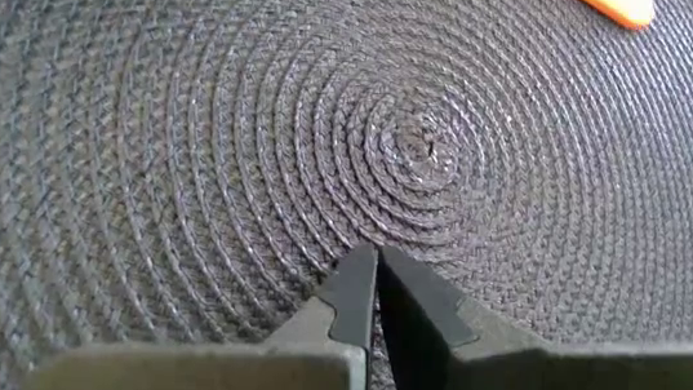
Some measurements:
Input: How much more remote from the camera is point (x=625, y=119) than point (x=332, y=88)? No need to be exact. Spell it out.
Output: Five centimetres.
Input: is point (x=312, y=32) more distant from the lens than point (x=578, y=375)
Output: Yes.
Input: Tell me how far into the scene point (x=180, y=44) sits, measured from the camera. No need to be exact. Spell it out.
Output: Twelve centimetres.
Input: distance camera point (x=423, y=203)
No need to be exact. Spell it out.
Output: Fourteen centimetres.
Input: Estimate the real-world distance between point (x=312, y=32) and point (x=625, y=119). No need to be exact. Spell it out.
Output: Fifteen centimetres.
